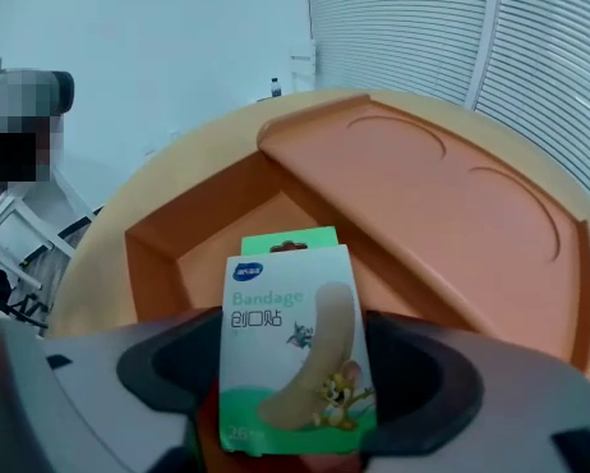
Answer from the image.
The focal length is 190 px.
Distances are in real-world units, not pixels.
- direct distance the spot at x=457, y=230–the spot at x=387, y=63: 100.8 cm.
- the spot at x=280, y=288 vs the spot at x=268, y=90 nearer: The spot at x=280, y=288.
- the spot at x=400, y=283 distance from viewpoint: 9.8 cm.
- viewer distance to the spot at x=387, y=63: 62.7 cm.
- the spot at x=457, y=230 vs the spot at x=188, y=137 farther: The spot at x=188, y=137.
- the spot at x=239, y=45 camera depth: 97.3 cm.
